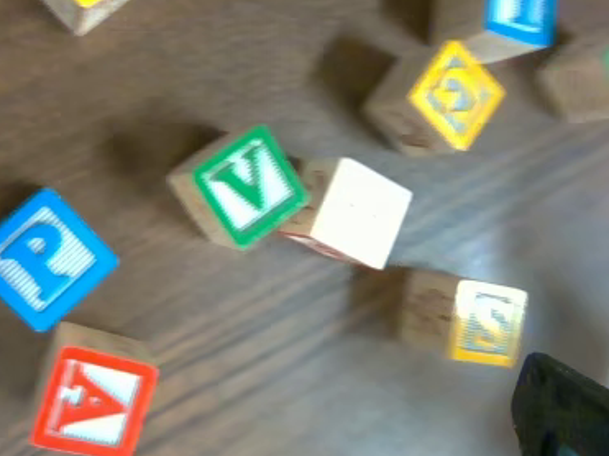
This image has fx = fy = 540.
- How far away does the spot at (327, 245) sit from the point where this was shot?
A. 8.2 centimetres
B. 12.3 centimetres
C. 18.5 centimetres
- C
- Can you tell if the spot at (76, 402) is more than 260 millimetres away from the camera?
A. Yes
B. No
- B
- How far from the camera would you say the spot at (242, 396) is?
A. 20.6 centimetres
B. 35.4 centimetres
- A
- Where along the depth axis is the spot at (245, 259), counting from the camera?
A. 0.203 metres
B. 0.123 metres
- A
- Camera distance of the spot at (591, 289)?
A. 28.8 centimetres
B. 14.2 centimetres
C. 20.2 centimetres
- A
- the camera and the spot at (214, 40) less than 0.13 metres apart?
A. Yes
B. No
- B
